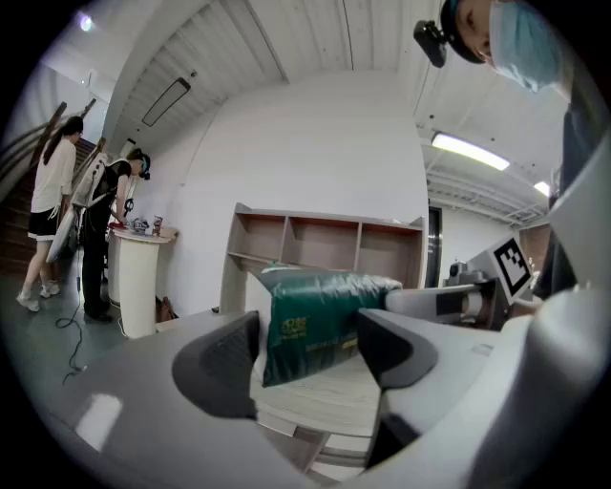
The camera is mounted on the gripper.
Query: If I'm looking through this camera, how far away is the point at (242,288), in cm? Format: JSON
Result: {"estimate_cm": 76.2}
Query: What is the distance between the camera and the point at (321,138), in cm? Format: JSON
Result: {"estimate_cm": 78.5}
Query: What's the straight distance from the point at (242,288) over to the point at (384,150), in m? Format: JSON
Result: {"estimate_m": 1.126}
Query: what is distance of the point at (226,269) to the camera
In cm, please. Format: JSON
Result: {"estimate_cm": 67.7}
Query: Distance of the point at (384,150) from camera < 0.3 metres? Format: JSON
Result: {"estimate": false}
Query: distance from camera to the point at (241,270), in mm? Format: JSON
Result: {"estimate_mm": 777}
